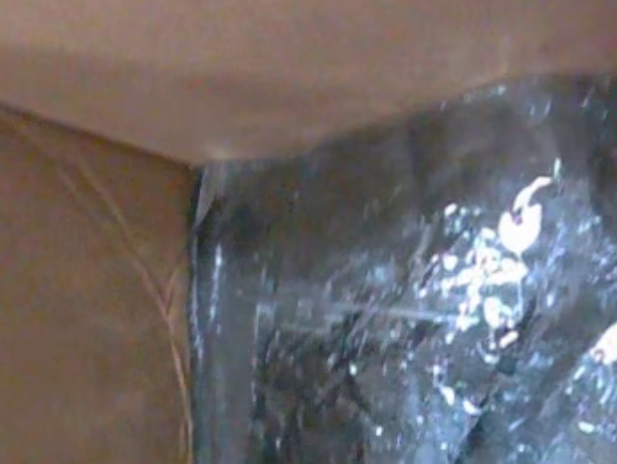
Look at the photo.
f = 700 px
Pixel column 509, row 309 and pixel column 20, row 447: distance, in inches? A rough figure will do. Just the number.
6
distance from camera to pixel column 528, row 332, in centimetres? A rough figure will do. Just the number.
19
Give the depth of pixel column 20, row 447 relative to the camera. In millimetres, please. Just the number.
218
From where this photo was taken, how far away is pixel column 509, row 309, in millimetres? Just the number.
195
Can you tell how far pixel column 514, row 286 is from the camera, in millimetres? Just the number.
195
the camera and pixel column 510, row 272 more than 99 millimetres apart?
Yep
